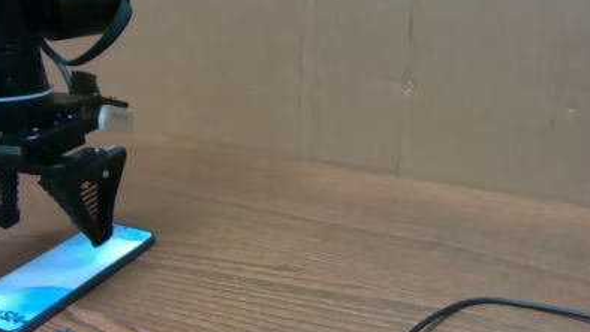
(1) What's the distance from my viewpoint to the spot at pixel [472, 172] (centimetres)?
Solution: Approx. 59.9 centimetres
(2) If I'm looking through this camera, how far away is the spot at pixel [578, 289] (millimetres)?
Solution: Approx. 407 millimetres
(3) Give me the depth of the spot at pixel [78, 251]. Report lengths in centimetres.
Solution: Approx. 47.0 centimetres
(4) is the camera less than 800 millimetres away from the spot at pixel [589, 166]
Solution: Yes
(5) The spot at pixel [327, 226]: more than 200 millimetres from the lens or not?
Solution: Yes
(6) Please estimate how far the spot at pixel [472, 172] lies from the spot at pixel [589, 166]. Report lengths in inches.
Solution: Approx. 5.2 inches
